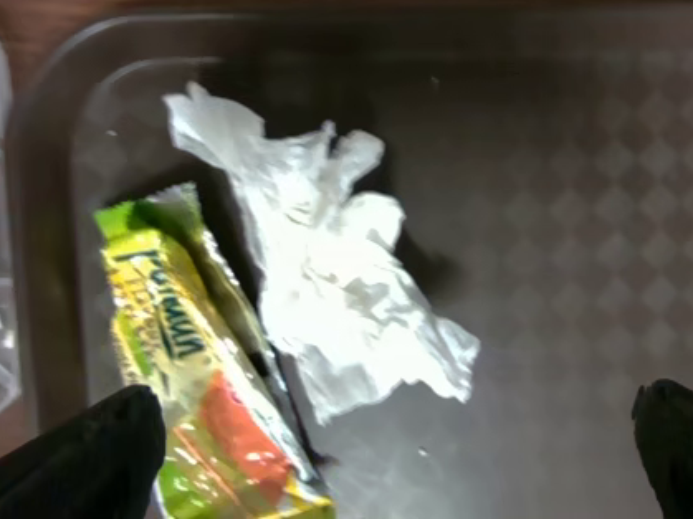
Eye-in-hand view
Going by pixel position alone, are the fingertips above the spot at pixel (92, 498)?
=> yes
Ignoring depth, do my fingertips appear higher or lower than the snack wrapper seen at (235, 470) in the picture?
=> higher
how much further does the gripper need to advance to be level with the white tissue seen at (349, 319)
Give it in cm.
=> 7.3 centimeters
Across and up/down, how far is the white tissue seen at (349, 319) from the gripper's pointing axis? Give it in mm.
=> left: 14 millimeters, down: 33 millimeters
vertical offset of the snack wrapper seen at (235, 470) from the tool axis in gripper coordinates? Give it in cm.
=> down: 9.0 centimeters
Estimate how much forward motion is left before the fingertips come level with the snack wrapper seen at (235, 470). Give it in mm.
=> 61 millimeters
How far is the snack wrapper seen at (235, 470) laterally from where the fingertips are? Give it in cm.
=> left: 5.6 centimeters
